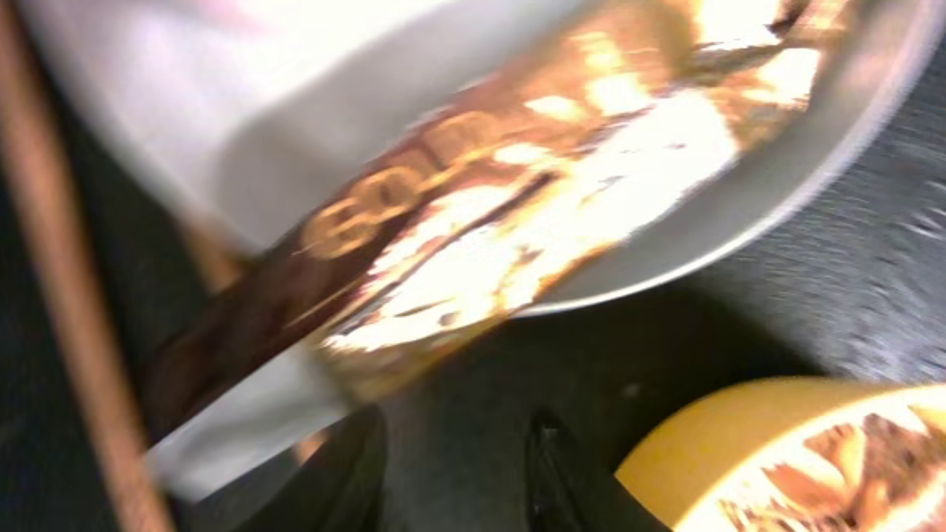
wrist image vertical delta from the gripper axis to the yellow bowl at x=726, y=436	Down by 0.6 cm
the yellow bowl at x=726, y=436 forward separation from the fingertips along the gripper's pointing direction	0.6 cm
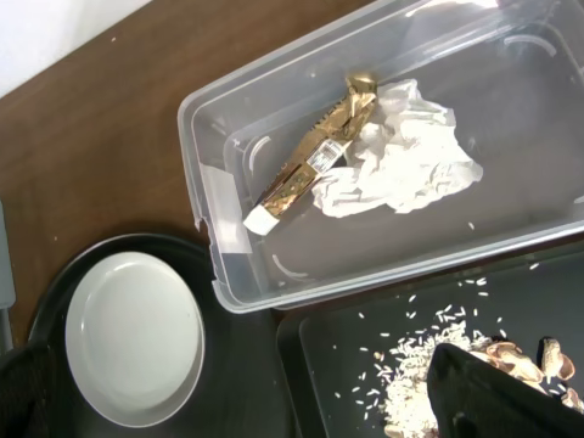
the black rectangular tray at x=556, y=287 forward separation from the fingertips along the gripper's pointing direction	18.0 cm
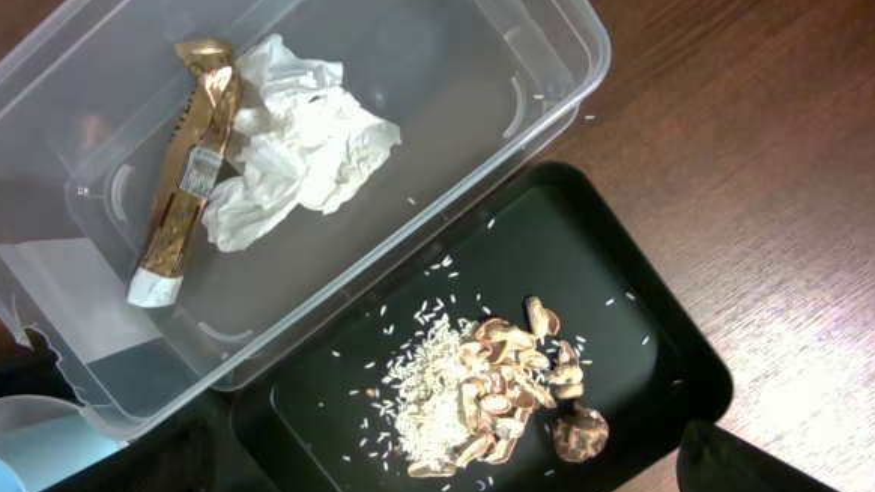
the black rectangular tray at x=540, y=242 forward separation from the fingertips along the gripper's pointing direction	22.7 cm
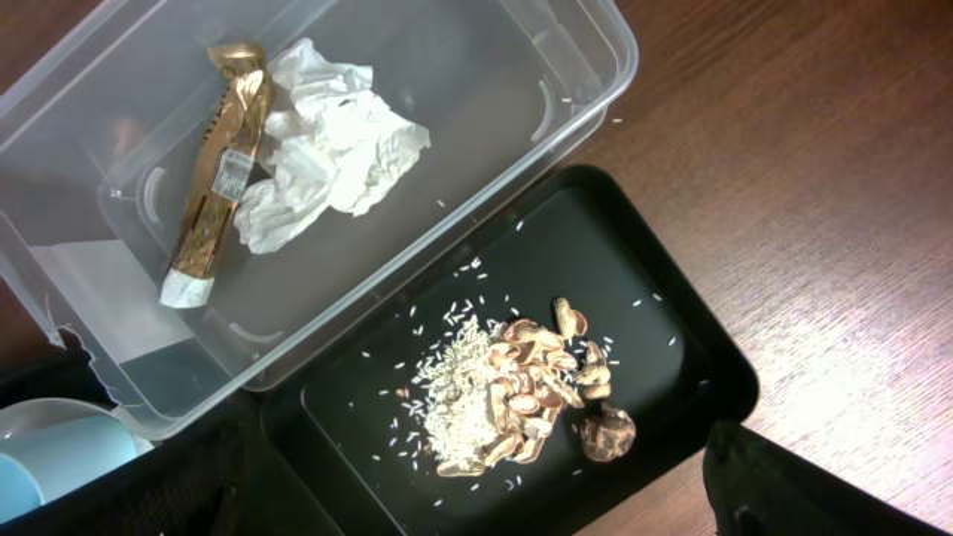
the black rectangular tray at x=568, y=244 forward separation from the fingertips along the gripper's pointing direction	22.7 cm
